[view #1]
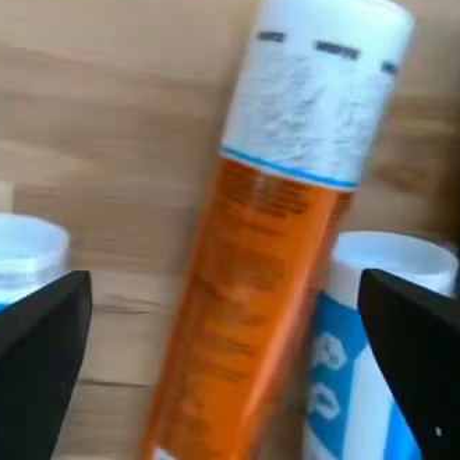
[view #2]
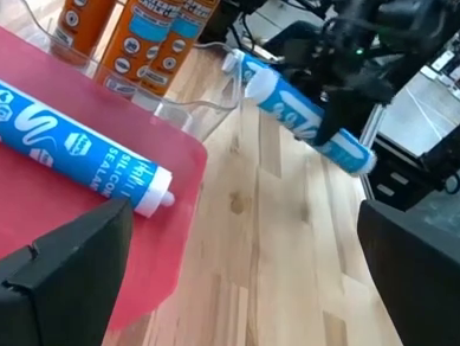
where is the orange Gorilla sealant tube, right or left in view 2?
left

